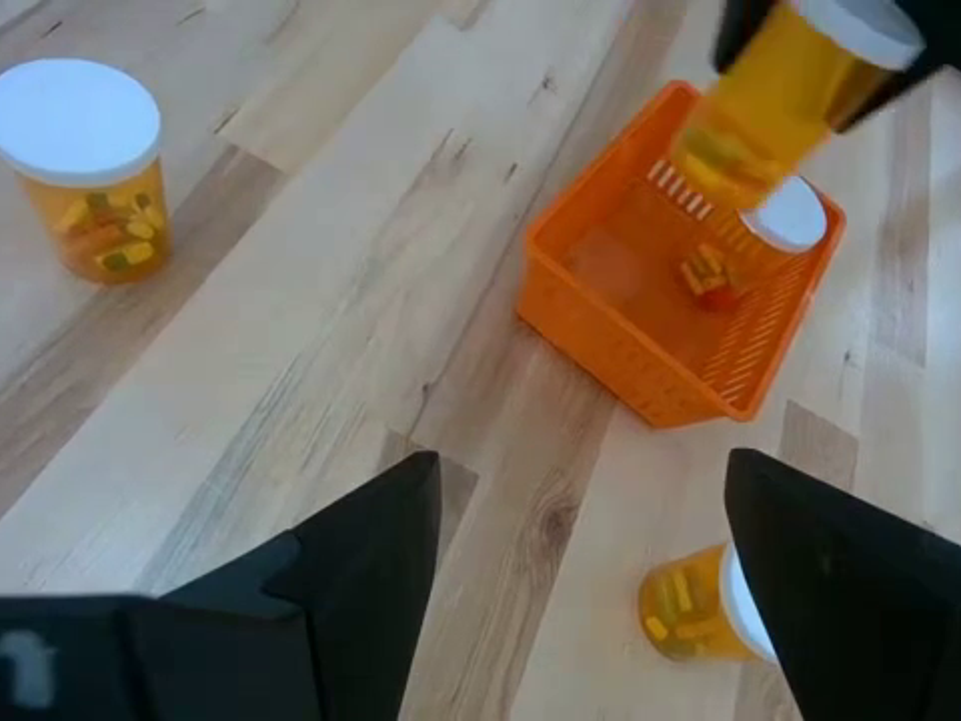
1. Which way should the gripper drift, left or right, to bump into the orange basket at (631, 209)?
Right
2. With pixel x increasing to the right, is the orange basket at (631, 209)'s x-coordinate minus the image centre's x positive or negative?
Positive
